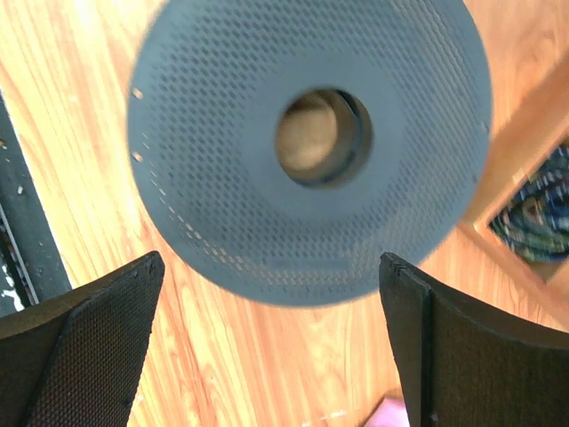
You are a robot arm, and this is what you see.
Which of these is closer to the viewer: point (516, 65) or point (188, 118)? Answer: Point (188, 118)
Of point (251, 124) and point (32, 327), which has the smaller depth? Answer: Point (32, 327)
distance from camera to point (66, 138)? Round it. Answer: About 24 cm
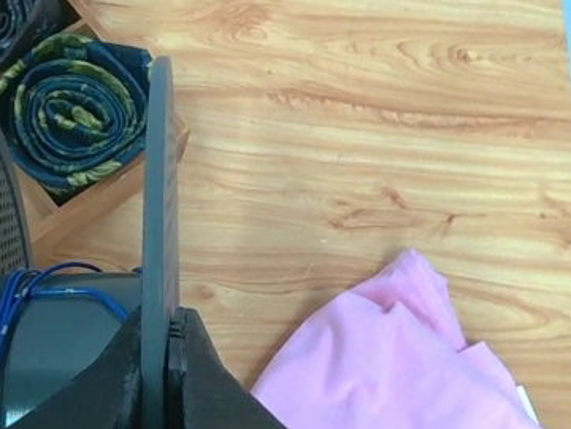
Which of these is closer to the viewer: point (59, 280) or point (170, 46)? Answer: Point (59, 280)
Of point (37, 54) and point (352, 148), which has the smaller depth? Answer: Point (37, 54)
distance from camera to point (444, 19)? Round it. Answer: About 51 cm
